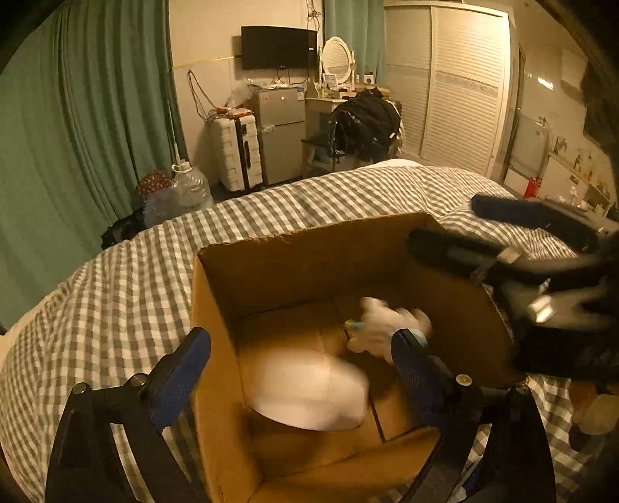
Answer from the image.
Operator: Is there a white suitcase in view?
Robot: yep
Operator: Locate the plush toy with one point.
Robot: (387,325)
Operator: Where in the image can you see a small grey fridge?
Robot: (281,132)
Operator: Does this frame include the checked bedspread?
Robot: yep
Operator: Can you tell if the spot at (296,86) is closer to the camera than the spot at (143,343)?
Robot: nope
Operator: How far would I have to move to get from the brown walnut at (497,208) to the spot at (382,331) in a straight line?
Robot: I don't see any brown walnut in this image.
